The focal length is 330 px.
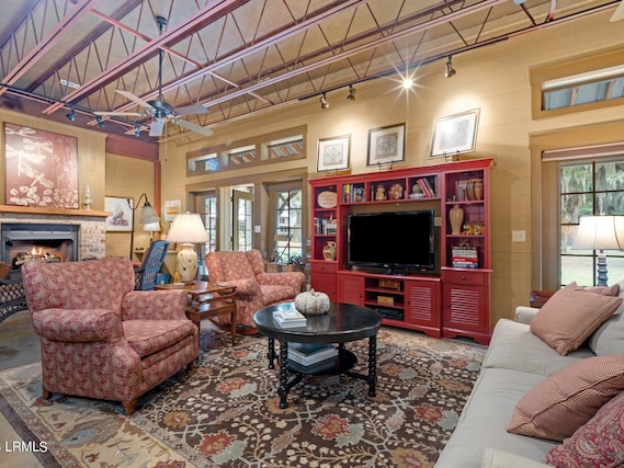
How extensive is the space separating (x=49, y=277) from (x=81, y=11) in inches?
90.4

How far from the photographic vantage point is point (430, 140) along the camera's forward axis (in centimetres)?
417

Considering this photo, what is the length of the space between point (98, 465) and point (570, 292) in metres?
2.94

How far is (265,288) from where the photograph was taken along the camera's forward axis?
407cm

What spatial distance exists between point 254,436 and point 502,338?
172 cm

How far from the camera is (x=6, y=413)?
210 centimetres

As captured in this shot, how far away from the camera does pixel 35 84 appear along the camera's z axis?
512 centimetres

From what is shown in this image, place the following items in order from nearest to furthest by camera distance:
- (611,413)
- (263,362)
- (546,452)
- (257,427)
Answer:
(611,413), (546,452), (257,427), (263,362)

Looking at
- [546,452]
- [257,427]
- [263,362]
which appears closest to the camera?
[546,452]

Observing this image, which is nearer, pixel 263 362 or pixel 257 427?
pixel 257 427

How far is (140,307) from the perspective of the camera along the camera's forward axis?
2.70 metres

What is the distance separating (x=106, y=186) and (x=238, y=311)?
465cm

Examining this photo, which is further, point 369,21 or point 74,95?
point 74,95

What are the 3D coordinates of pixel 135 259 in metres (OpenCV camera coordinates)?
(-3.72, 0.53, 7.03)

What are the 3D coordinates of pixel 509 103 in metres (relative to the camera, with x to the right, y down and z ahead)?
(2.19, -1.45, 3.71)

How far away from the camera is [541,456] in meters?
1.03

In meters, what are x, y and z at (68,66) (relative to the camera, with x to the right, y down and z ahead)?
(-3.49, -2.41, 4.78)

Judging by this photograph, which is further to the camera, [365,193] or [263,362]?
[365,193]

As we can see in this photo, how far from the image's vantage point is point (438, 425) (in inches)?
78.2

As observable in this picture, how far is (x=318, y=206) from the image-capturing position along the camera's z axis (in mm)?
4887

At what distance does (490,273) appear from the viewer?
3617 millimetres

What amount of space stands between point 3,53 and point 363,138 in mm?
4884

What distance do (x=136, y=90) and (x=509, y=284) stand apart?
6101 mm
